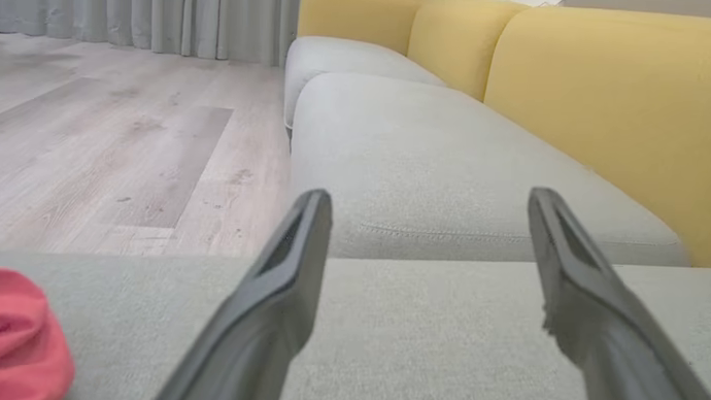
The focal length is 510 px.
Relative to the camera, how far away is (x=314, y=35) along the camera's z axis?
8.844ft

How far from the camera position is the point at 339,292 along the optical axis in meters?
0.391

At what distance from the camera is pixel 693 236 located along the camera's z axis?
73.9cm

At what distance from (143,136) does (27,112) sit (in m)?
0.443

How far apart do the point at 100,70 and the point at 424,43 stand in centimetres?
163.5

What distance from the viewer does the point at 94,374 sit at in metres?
0.286

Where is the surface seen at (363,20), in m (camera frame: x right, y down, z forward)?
(0.043, -0.964, 2.666)

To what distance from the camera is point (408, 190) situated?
2.228 feet

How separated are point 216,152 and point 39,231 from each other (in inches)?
26.89

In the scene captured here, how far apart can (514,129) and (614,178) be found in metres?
0.274

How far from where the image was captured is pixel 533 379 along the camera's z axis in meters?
0.307

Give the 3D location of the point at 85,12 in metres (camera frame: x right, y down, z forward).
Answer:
(-1.683, -1.176, 3.299)

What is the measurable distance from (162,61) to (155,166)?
182.1 cm

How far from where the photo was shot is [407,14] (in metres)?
2.651

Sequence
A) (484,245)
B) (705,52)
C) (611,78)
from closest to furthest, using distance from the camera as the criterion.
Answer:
(484,245) → (705,52) → (611,78)

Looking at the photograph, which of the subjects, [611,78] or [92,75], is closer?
[611,78]

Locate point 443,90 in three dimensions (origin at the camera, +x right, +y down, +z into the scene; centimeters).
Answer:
(27.4, -34.1, 153.2)

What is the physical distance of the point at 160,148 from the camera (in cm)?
171.0

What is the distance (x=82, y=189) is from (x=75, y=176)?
0.255ft

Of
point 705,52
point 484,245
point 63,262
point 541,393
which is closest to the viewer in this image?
point 541,393

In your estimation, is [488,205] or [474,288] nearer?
[474,288]

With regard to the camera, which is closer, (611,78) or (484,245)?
(484,245)

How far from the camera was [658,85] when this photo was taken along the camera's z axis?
0.845m
